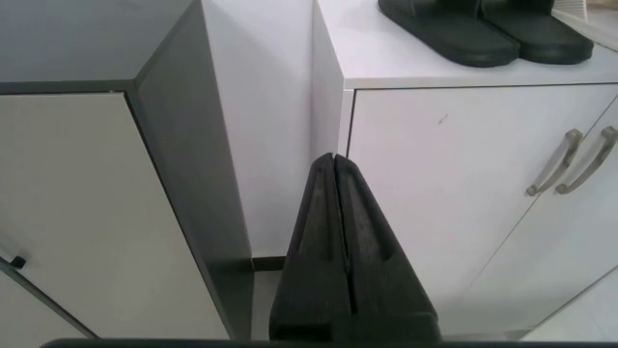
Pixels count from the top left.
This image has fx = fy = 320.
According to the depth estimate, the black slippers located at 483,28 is 24.6 cm from the camera.
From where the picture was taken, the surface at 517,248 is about 39.3 cm away.
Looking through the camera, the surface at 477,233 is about 35.9 cm away.
